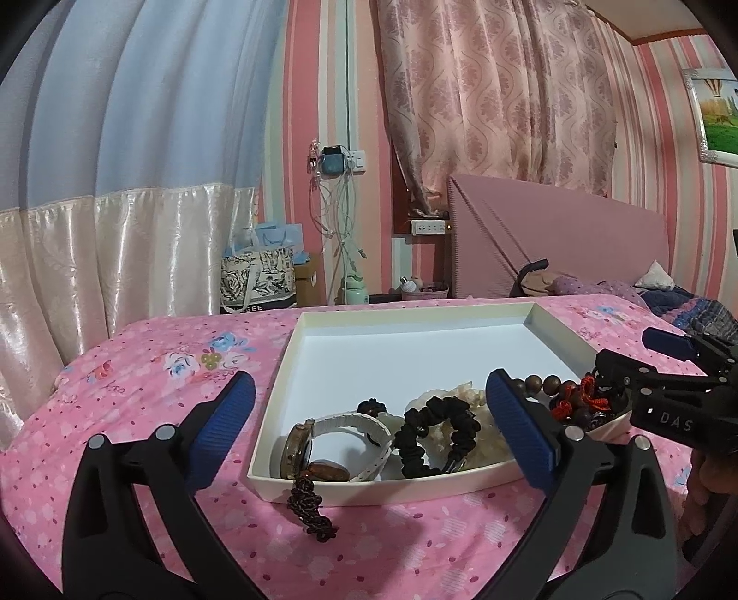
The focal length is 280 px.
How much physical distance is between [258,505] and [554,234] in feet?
4.666

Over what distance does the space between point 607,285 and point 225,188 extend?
1.345 metres

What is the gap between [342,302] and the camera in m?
1.191

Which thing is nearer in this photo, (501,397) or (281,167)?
(501,397)

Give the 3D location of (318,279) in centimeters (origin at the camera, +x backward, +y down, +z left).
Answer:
(-115.4, -6.1, 19.9)

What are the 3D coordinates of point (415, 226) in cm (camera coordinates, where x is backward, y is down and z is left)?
(-113.2, -27.7, -19.6)

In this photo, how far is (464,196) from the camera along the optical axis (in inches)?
41.41

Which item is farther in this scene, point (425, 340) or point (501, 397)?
point (425, 340)

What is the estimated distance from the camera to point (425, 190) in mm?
1115

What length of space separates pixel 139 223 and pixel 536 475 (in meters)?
0.589

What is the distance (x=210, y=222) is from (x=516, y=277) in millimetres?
1150

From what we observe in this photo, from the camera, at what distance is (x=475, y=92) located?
0.950 meters

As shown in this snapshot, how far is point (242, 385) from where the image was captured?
0.097 m

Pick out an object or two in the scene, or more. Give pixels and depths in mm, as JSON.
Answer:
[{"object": "pink floral bed", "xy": [152, 369], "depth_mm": 252}, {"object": "black scrunchie", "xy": [436, 432], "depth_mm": 181}, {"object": "shallow white box", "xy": [563, 344], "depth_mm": 290}, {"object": "white-strapped watch", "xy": [351, 421], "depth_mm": 190}]

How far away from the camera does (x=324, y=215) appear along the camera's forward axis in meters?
1.120

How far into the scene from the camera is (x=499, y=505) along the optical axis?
131mm

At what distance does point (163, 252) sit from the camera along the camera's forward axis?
48.3 centimetres

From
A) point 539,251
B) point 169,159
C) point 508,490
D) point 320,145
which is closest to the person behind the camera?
point 508,490
